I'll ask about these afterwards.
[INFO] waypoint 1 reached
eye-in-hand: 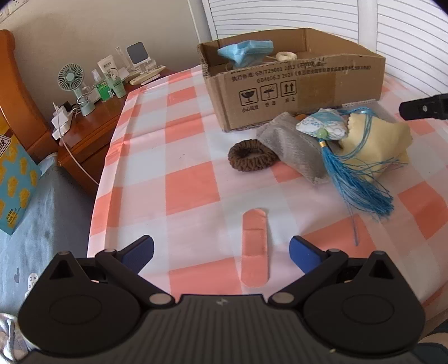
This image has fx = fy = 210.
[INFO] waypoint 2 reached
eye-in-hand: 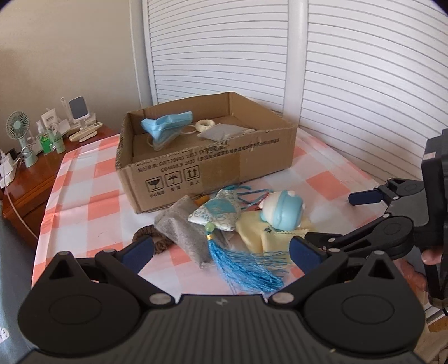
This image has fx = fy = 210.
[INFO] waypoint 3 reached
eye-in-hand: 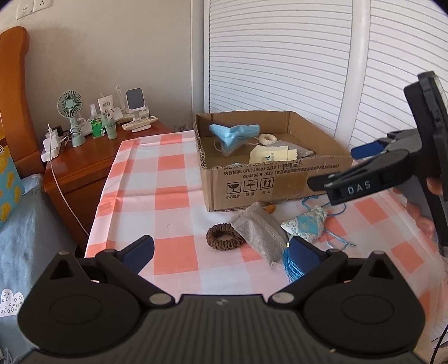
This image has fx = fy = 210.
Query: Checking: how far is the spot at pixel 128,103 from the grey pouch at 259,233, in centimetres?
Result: 67.8cm
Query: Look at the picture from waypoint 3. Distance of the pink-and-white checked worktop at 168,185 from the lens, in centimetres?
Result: 36.3cm
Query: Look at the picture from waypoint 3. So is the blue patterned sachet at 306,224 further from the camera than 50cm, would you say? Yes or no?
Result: no
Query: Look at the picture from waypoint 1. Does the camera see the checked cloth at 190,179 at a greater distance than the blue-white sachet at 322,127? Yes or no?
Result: yes
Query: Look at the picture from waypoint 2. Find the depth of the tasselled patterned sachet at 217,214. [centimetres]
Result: 21.3cm
